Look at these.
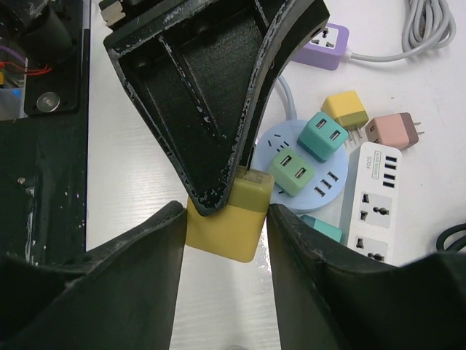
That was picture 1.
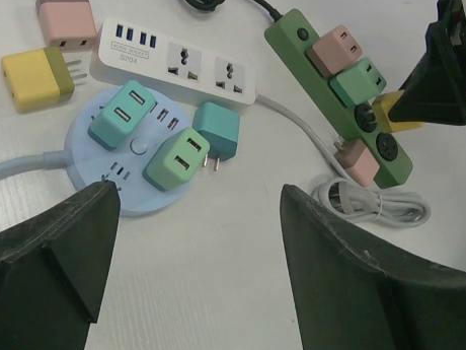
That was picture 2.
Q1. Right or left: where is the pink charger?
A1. Left.

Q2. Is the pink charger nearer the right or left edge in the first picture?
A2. Right.

